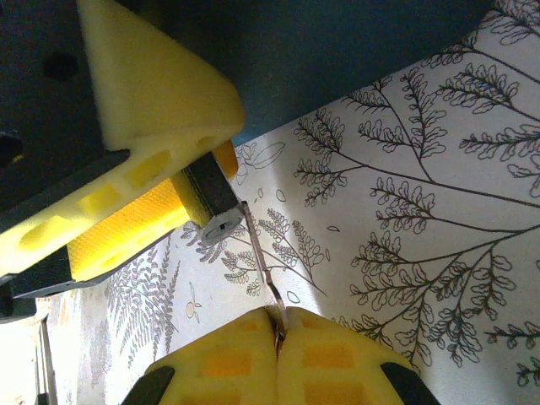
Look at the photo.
> Range to the surface at column 401, row 241?
around 8.3cm
> Range to the surface at column 368, row 215?
around 9.2cm
> Range to the surface at column 256, row 134?
around 13.2cm
> Range to the surface at column 309, row 254?
around 10.7cm
> Range to the surface at column 208, row 234?
around 9.0cm
> Range to the surface at column 381, row 181?
around 9.1cm
> how far the surface at column 401, row 241 from the surface at column 347, row 309
around 2.5cm
